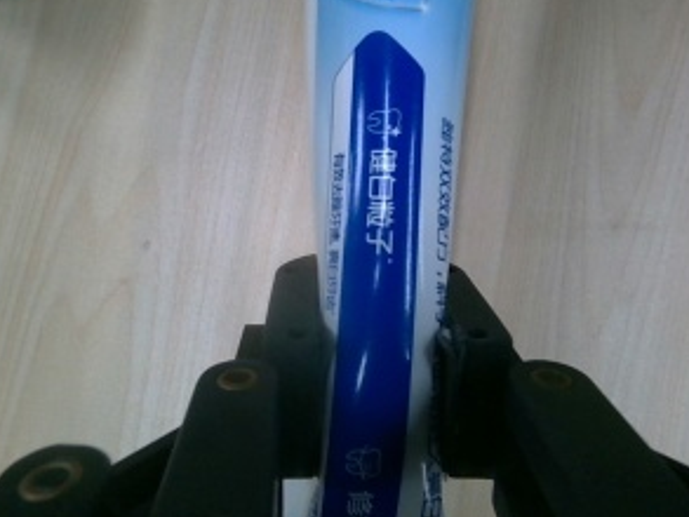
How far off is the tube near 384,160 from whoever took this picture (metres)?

0.076 metres.

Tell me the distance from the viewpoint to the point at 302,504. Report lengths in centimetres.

8.0 centimetres.

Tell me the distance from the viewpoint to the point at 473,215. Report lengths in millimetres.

185 millimetres.

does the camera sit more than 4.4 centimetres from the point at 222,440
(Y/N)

Y.

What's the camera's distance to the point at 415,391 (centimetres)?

7.9 centimetres.

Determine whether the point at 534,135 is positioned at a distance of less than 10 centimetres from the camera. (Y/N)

N.

